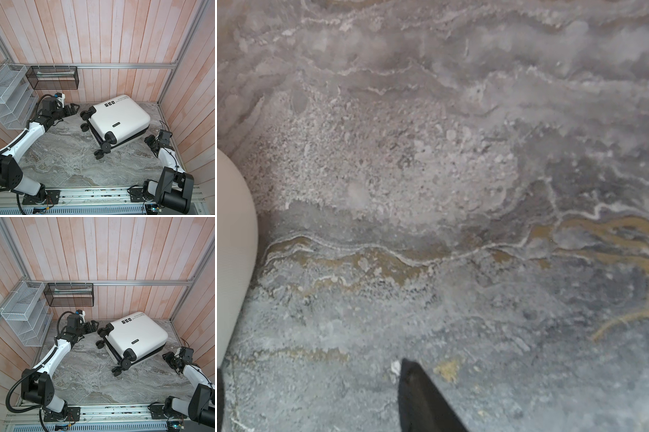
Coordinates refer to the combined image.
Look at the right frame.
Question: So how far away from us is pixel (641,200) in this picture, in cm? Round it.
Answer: It's roughly 14 centimetres from the lens.

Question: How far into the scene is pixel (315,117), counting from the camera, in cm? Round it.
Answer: 16 centimetres.

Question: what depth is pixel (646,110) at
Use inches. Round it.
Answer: Somewhere near 5 inches.

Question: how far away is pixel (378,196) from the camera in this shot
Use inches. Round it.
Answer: Roughly 6 inches.

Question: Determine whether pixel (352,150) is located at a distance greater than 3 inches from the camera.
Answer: Yes

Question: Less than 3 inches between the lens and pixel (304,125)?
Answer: No

